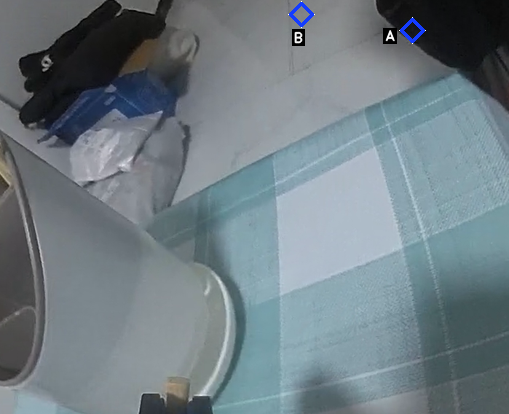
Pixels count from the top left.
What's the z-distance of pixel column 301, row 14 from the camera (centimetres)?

Pixel column 301, row 14 lies at roughly 137.1 cm from the camera.

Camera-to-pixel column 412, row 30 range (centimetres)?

The photo places pixel column 412, row 30 at a depth of 42.1 cm.

